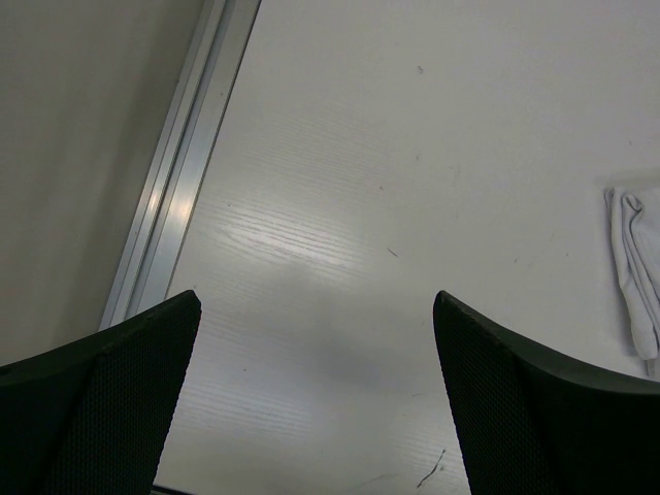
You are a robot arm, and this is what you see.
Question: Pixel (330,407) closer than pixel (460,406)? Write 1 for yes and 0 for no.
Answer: 0

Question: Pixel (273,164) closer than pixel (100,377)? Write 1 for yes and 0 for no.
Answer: 0

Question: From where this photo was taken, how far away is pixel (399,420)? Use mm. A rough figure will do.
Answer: 353 mm

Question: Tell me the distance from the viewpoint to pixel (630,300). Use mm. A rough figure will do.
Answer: 366 mm

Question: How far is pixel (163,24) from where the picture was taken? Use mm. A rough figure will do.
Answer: 344 mm

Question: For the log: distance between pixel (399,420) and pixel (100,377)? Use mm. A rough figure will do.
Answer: 314 mm

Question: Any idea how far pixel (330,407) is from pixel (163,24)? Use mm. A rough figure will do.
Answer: 360 mm

